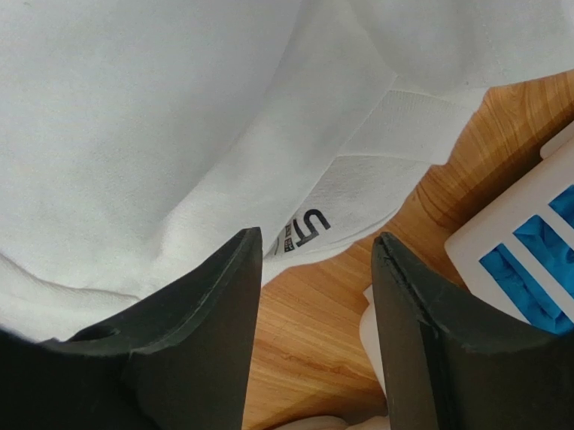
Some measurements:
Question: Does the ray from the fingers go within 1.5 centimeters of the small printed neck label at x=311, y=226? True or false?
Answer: False.

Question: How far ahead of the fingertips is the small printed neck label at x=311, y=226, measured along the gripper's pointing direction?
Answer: The small printed neck label at x=311, y=226: 2.4 centimeters.

